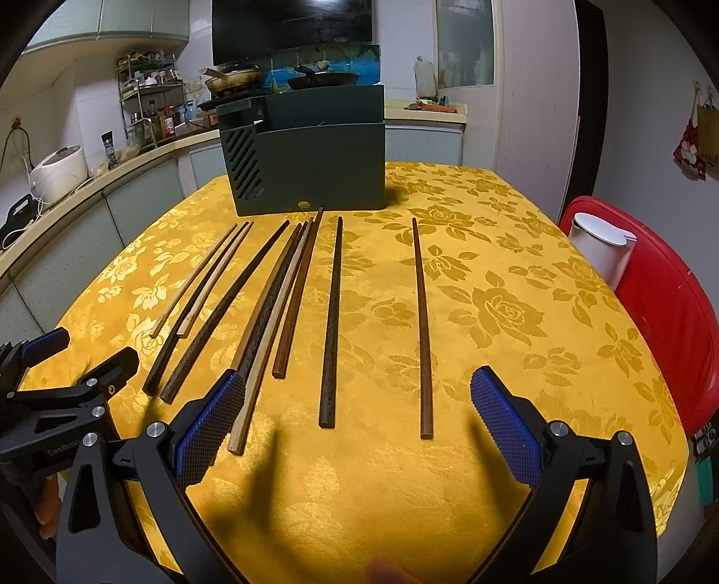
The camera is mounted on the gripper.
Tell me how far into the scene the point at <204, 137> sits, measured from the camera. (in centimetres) Roughly 87.2 centimetres.
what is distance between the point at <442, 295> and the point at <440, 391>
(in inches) Roughly 3.4 inches.
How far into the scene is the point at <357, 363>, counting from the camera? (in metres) Roughly 0.168 metres.
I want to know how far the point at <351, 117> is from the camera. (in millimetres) Roughly 303 millimetres.
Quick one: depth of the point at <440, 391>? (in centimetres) Roughly 14.9 centimetres.
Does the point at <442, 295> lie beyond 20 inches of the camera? No.
